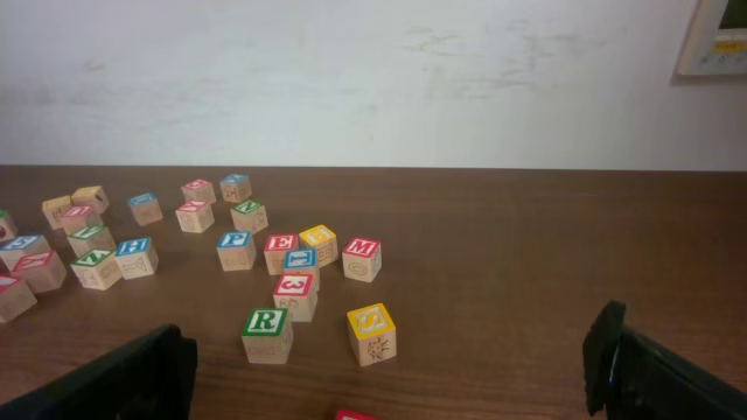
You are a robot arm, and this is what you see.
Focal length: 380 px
After a vertical flip (top swapped with bottom), which half of the image would the red-lettered block at [40, 268] be in, right or left? Answer: left
If the photo were rotated 180 degrees, would the yellow block at [371, 322] be to the left or right of the red-lettered block at [40, 268]? Answer: left
